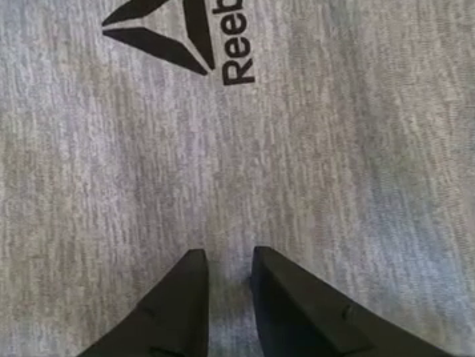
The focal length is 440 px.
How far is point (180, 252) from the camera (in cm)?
10.8
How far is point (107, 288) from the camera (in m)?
0.108
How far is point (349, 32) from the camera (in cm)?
10.2
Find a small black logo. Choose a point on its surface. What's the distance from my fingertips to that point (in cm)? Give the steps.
Where the fingertips would meet: pixel (228, 277), depth ≈ 10.9 cm
Small black logo: pixel (176, 29), depth ≈ 10.8 cm
Forward = object depth - fingertip depth = 10.8 - 10.9 = -0.1 cm
Right of the fingertips ≈ -1.3 cm
Down from the fingertips ≈ -6.2 cm
Straight-line distance = sqrt(forward^2 + right^2 + down^2) = sqrt((-0.1)^2 + (-1.3)^2 + (-6.2)^2) = 6.3 cm
